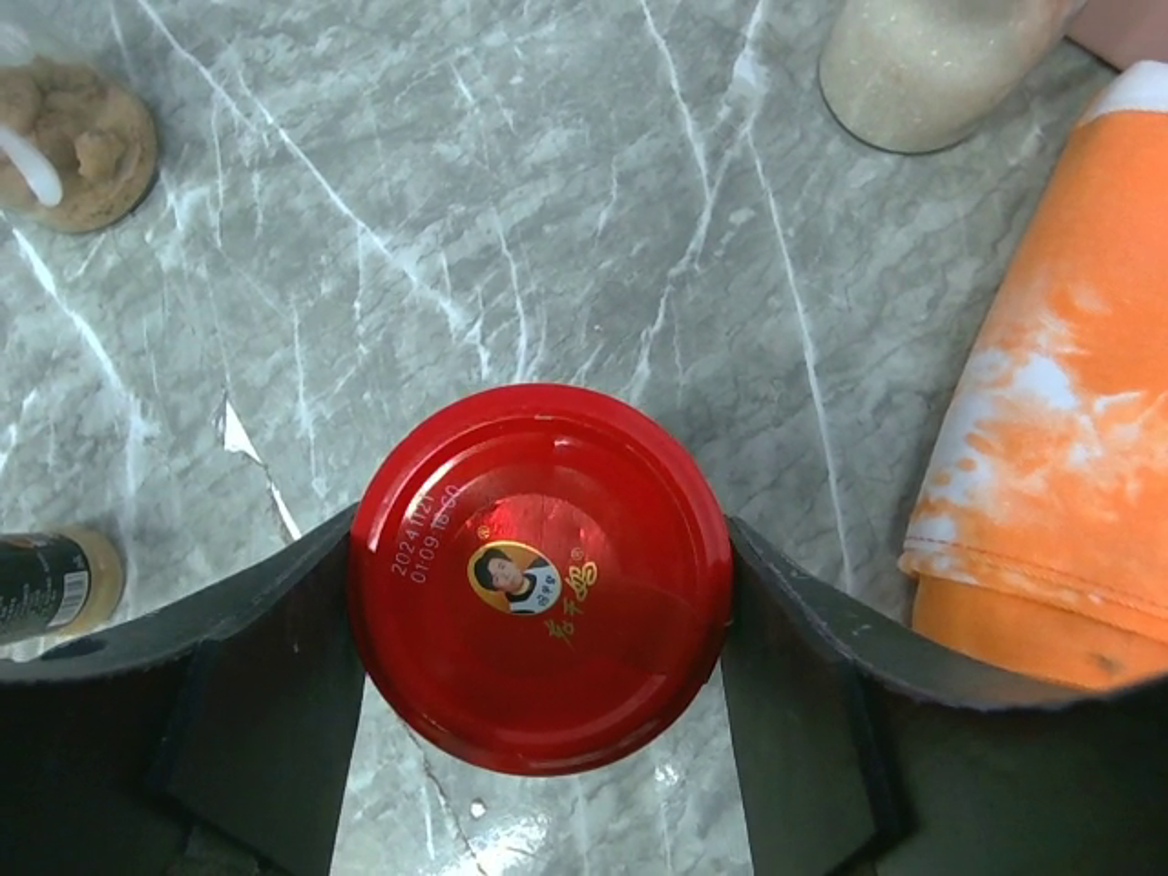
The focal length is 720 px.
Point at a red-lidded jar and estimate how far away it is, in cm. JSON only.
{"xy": [541, 561], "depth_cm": 11.8}
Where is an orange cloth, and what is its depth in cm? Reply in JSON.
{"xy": [1035, 546], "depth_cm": 20.1}
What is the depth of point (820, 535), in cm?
24.7
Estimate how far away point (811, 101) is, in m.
0.260
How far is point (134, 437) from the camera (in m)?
0.269
